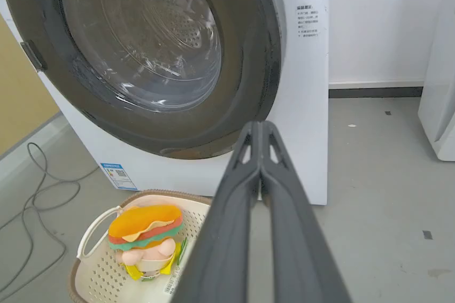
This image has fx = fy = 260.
**Question:** will need to grip the burger plush toy seen at x=145, y=227, how wide is it
(Unit: inches) Just the number.
**Answer:** 4.9

**Question:** Please tell me the depth of the burger plush toy seen at x=145, y=227 as seen from the camera. (Unit: inches) Just the number.
**Answer:** 20.2

**Question:** Please compute the straight-line distance between the washing machine seen at x=164, y=15 and the burger plush toy seen at x=145, y=227. (Unit: inches) Just the number.
**Answer:** 16.0

